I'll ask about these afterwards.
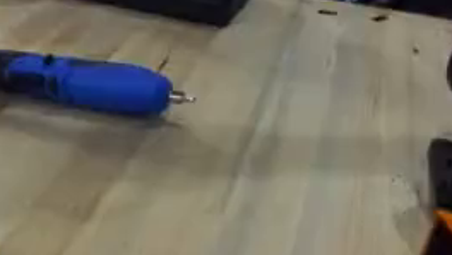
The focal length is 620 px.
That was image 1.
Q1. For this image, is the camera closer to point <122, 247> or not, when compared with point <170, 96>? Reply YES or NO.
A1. YES

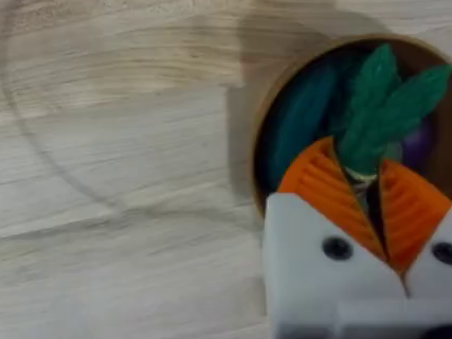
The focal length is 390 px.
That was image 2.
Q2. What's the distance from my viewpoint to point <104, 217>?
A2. about 33.7 cm

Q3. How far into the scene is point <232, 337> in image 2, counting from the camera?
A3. about 36.0 cm

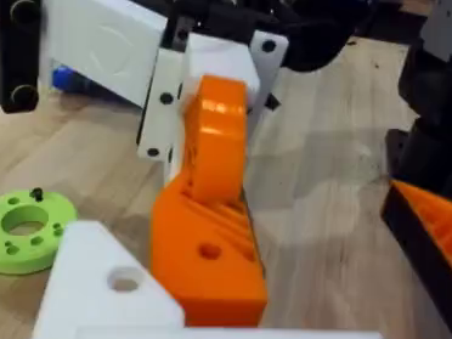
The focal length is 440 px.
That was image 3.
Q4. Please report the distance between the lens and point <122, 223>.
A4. about 40.0 cm

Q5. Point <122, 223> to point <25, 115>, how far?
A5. about 23.4 cm

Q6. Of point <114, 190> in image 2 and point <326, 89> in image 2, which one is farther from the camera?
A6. point <114, 190> in image 2

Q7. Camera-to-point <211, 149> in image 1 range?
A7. about 55.1 cm

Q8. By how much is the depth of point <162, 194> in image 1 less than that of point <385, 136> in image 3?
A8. 10.3 cm

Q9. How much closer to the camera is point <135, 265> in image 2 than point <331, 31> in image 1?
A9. 50.7 cm

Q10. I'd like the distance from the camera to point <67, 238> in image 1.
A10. about 41.9 cm

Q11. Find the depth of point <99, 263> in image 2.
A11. about 34.6 cm

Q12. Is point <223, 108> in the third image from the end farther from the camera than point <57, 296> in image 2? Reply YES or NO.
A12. YES

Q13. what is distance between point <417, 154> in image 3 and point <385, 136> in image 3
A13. about 11.1 cm

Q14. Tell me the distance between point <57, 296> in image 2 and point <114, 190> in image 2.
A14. about 11.1 cm

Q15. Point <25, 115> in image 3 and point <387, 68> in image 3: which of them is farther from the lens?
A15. point <387, 68> in image 3

